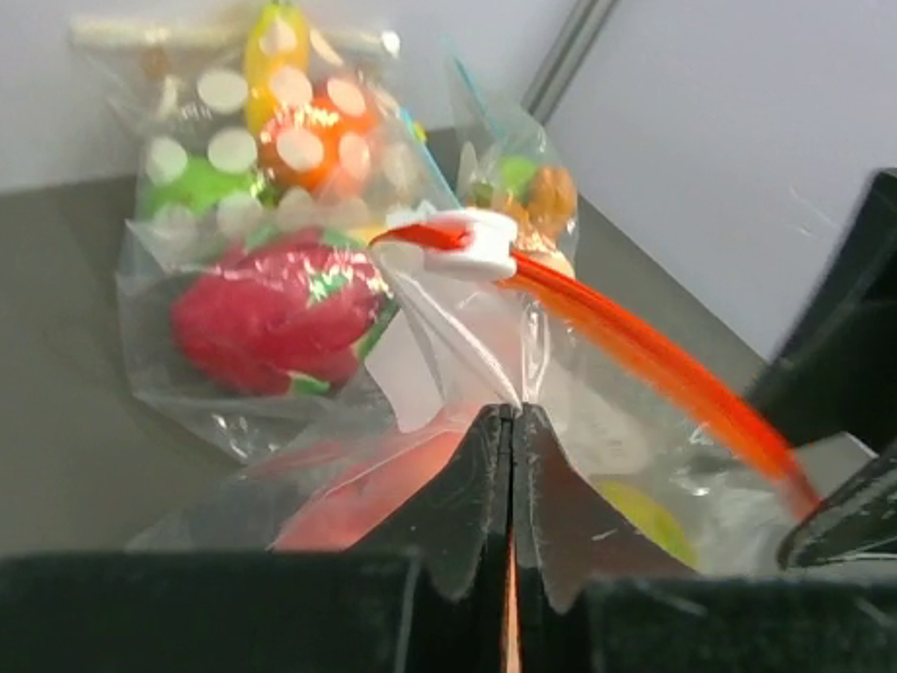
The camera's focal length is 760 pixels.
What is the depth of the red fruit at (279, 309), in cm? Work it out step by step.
Real size ≈ 8.3 cm
Opposite edges: (259, 247), (307, 390)
Apparent size = √((307 - 259)² + (390 - 247)²) = 151 px
Depth = focal length · real size / apparent size = 760 · 8.3 / 151 = 41.8 cm
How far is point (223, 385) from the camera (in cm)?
42.2
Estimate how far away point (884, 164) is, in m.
0.724
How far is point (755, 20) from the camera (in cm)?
75.4
